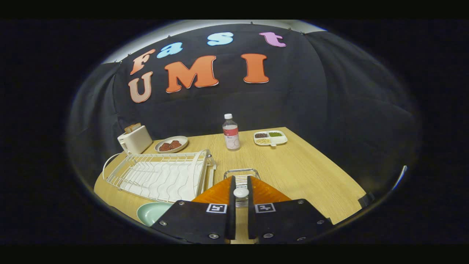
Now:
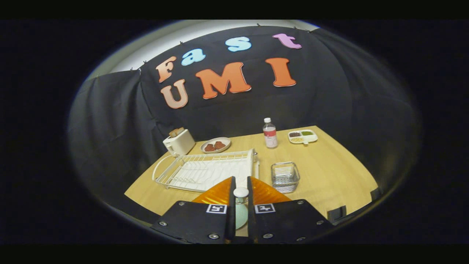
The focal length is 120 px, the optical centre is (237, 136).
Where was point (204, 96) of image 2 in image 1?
[167, 90]
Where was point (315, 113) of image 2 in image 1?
[286, 114]
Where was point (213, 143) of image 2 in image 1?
[169, 142]
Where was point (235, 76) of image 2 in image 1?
[203, 69]
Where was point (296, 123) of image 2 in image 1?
[264, 123]
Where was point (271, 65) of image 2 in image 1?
[246, 60]
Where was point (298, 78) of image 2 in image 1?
[272, 75]
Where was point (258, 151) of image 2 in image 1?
[215, 153]
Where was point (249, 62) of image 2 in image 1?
[223, 56]
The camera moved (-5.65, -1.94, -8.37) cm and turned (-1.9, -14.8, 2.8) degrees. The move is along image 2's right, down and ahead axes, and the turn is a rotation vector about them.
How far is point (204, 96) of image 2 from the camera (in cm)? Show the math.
Same point in image 1: (167, 90)
Lens distortion: too large to triangulate
Depth ≈ 78.5 cm
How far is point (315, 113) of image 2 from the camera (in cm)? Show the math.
Same point in image 1: (286, 114)
Lens distortion: too large to triangulate
Depth ≈ 66.2 cm
